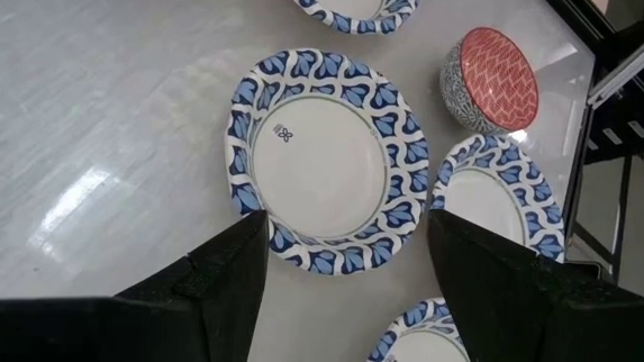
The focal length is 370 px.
Operator: How far should the hand move laterally to line up with the wide blue-and-white bowl @ (400, 1) in millimetres? Digits only. Use signs: + is right.
Robot: 79
Operator: Is the grey-patterned bowl @ (488, 86) located on the left relative to the gripper in this image?
Robot: no
Operator: In its own camera frame, must the tool tip rise or drop to point straight at the wide blue-and-white bowl @ (400, 1)?
Robot: up
Operator: Estimate the camera's range to the grey-patterned bowl @ (488, 86). [millimetres] Digits only.
Robot: 380
Operator: Looking down the gripper's axis, how far ahead of the tips is the wide blue-and-white bowl @ (400, 1) in millimetres? Digits only.
Robot: 324
